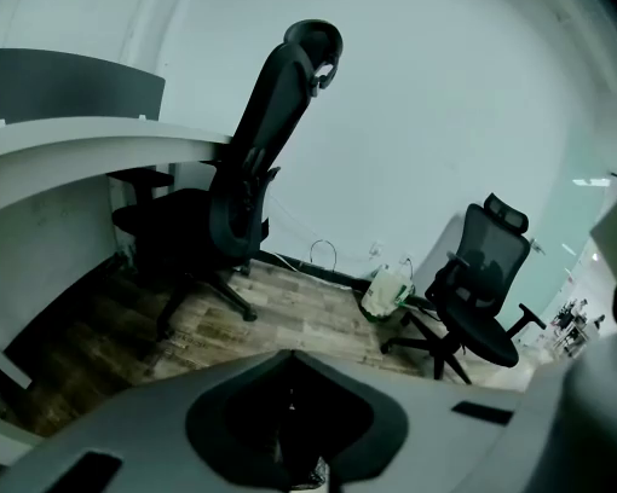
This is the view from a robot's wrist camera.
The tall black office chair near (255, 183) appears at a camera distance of 60.1 centimetres.
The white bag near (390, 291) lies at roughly 103.0 centimetres from the camera.
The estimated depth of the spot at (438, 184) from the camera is 101.9 centimetres.
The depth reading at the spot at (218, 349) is 62.4 centimetres.
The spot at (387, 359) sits 86.9 centimetres from the camera.
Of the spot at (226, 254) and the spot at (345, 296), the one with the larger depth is the spot at (345, 296).
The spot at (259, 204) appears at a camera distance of 61.6 centimetres.
